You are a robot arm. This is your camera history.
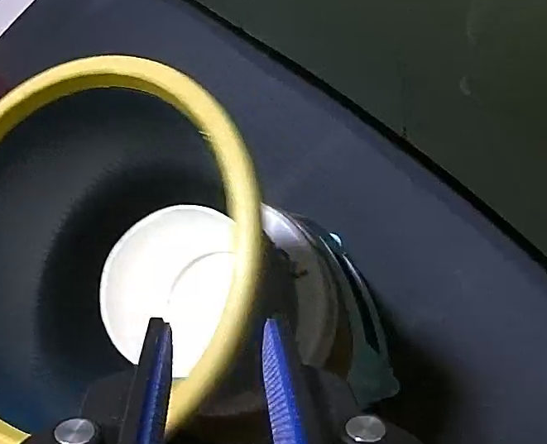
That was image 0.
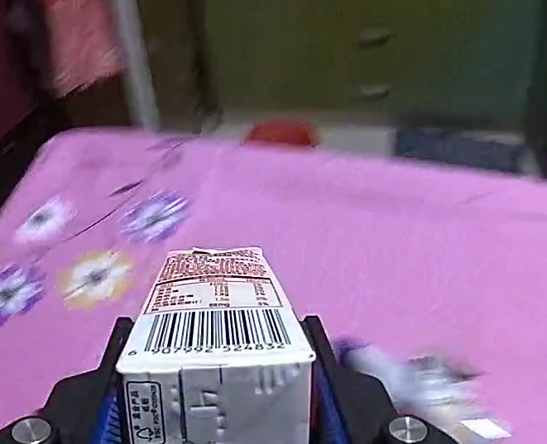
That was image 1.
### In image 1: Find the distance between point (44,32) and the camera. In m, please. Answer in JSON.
{"answer_m": 1.163}

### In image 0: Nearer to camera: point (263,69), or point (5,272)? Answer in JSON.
{"answer": "point (5,272)"}

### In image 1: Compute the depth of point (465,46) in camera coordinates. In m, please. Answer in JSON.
{"answer_m": 1.669}

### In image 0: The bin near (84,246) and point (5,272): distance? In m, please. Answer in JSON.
{"answer_m": 0.066}

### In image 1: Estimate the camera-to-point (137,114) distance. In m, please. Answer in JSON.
{"answer_m": 1.412}

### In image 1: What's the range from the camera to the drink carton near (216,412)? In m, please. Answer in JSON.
{"answer_m": 0.088}

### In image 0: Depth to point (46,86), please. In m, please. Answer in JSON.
{"answer_m": 0.289}

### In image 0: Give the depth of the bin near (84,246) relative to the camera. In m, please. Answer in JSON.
{"answer_m": 0.378}

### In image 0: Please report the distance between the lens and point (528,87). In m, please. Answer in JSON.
{"answer_m": 0.437}

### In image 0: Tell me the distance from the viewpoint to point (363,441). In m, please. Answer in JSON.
{"answer_m": 0.075}

